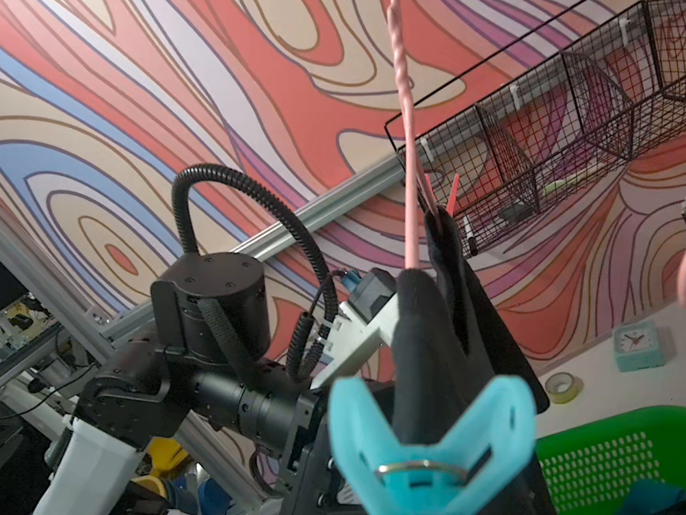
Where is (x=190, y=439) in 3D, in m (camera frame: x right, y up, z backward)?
(-0.231, -0.268, -0.750)

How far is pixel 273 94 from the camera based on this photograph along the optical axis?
61.2 centimetres

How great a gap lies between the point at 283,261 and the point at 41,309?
18.04 inches

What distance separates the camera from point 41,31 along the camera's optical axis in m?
0.599

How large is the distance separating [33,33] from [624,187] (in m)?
0.773

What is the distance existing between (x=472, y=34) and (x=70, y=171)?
20.61 inches

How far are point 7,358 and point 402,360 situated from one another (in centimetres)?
91.0

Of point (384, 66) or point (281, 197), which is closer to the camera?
point (384, 66)

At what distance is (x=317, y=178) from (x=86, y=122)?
272mm

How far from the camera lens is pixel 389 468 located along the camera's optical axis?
2.93 inches

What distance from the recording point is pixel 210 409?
362 mm

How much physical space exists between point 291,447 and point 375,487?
0.799 ft

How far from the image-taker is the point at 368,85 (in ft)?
1.990

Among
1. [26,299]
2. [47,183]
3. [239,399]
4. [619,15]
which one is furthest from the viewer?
[26,299]

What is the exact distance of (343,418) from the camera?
0.085m

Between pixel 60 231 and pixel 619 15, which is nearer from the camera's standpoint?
pixel 619 15

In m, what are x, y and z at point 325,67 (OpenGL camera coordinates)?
(-0.014, 0.215, -0.601)

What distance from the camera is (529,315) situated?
713 millimetres

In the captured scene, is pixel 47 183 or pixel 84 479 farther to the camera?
pixel 47 183

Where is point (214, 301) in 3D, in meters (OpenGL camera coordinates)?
(-0.079, -0.028, -0.315)

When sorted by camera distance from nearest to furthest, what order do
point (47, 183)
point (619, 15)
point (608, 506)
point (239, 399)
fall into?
point (239, 399), point (608, 506), point (619, 15), point (47, 183)

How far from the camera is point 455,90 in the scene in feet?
1.973

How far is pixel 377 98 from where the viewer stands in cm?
61.1
